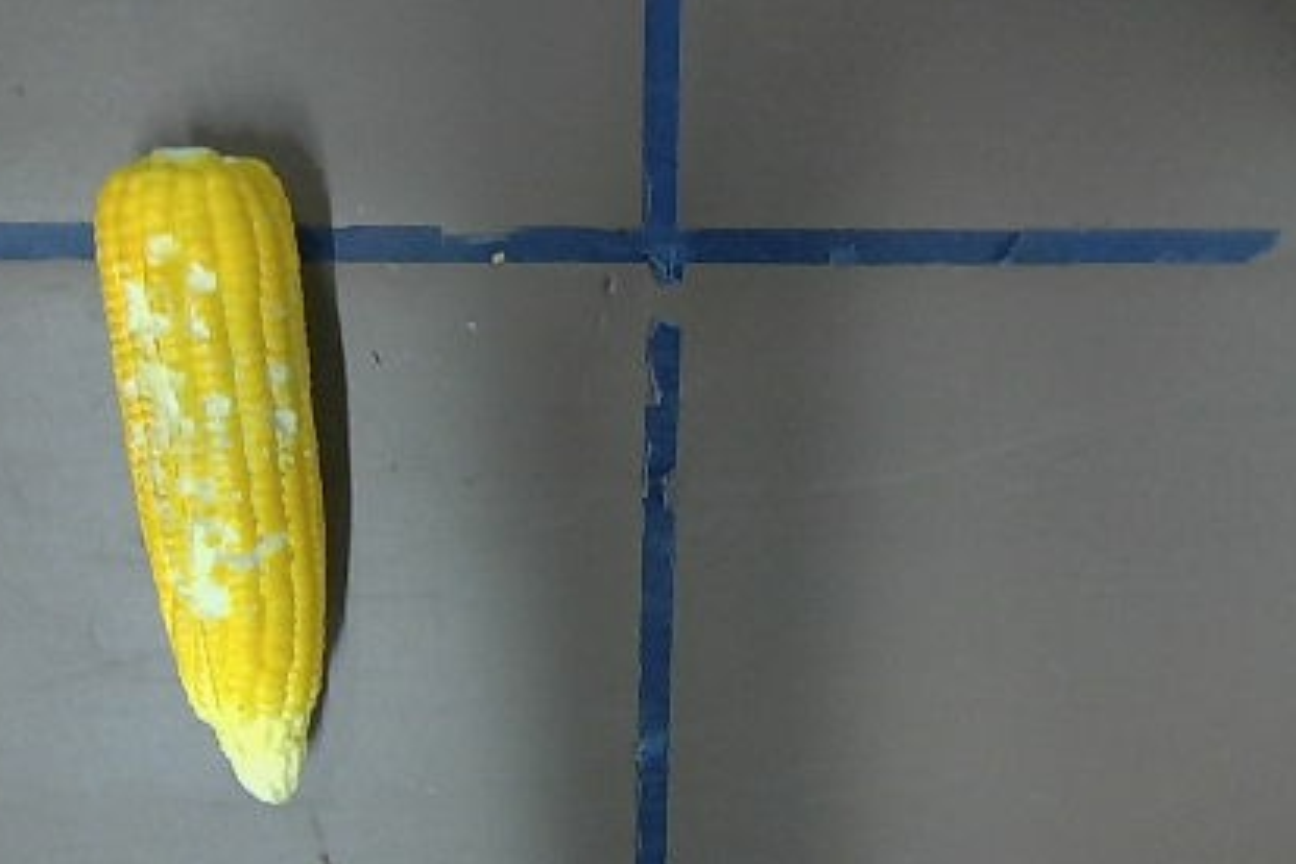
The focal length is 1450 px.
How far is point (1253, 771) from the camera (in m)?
0.48
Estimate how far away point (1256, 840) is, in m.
0.49
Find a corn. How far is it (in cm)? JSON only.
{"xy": [214, 458], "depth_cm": 37.3}
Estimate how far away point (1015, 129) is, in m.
0.41
